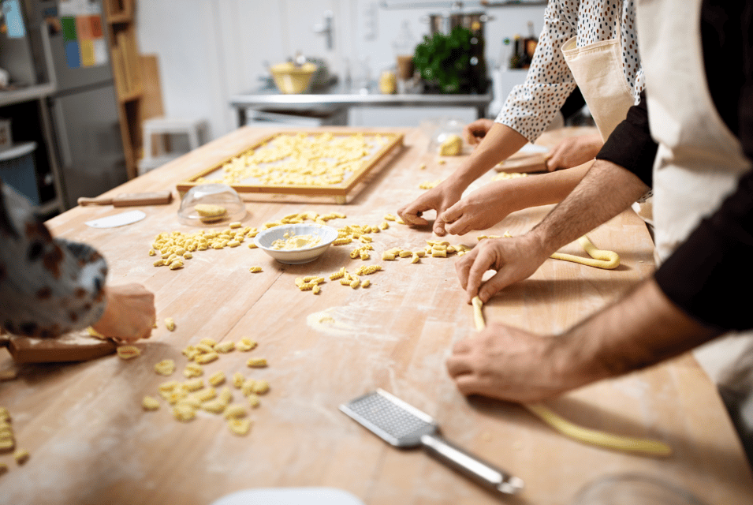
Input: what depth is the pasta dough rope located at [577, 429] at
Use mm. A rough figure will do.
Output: I'd estimate 1073mm.
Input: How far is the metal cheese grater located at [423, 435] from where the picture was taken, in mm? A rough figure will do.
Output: The camera is 1069mm from the metal cheese grater located at [423, 435].
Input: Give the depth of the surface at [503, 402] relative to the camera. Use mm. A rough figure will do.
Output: The surface at [503, 402] sits about 1126mm away.
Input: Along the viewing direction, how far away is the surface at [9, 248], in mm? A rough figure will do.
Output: Roughly 1076mm from the viewpoint.
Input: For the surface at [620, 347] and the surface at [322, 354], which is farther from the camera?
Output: It would be the surface at [322, 354].
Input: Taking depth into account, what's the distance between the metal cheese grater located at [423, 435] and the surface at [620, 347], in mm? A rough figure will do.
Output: That's roughly 260mm.
